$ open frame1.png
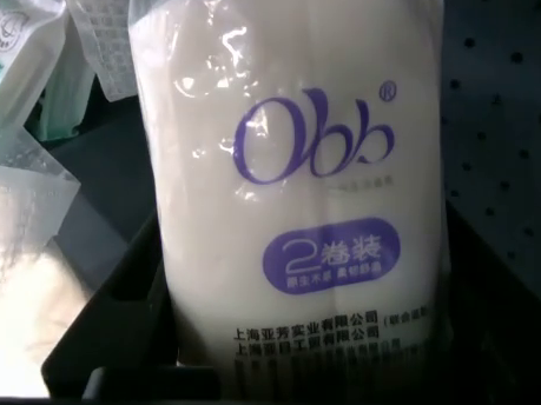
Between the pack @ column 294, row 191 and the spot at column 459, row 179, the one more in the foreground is the pack @ column 294, row 191.
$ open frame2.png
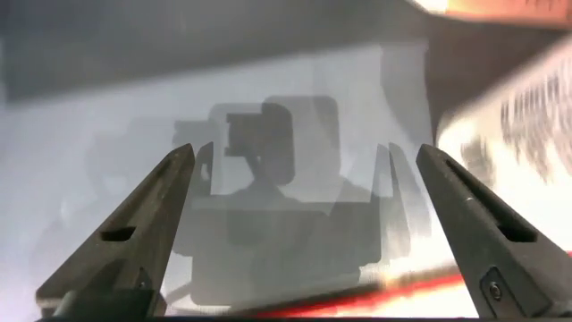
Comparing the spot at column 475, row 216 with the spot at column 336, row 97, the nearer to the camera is the spot at column 475, row 216.
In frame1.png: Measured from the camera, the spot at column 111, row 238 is 0.393 m away.
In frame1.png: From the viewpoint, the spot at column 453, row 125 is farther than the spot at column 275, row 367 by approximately 0.187 m.
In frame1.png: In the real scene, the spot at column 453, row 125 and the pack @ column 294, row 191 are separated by 0.235 m, point to point.
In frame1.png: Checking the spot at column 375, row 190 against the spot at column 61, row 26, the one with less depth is the spot at column 375, row 190.
